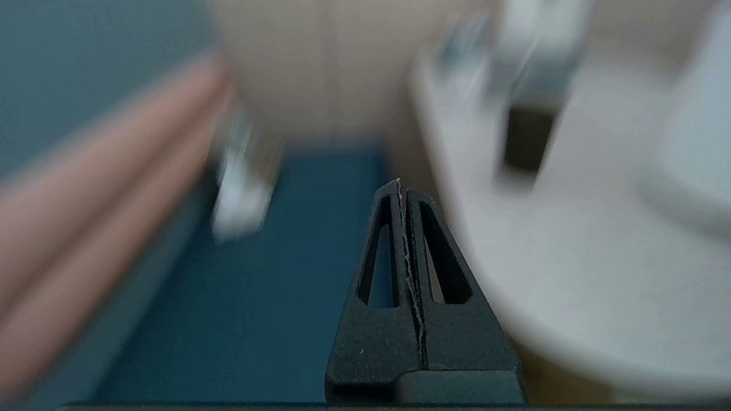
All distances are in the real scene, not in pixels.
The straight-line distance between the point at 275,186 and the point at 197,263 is 14 in.
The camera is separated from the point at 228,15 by 51 in.
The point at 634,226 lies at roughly 17 in from the camera.
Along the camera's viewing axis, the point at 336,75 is 56 in out.
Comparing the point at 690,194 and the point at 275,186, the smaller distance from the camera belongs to the point at 690,194.
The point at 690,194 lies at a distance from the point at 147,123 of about 38 in.
